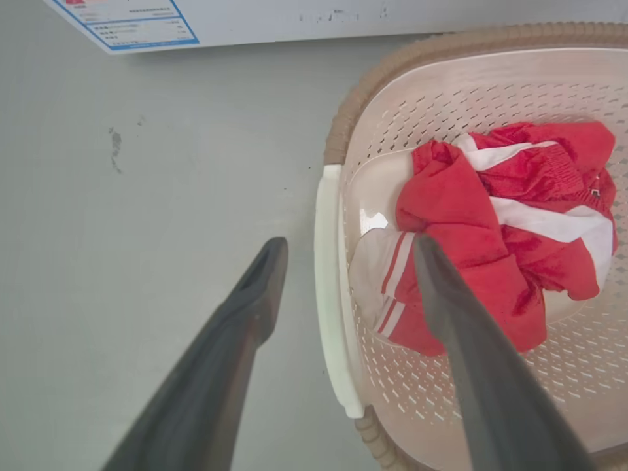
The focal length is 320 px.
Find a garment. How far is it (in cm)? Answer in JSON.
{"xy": [508, 191], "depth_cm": 28.3}
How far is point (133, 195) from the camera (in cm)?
31.5
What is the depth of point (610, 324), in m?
0.296
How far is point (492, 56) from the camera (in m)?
0.202
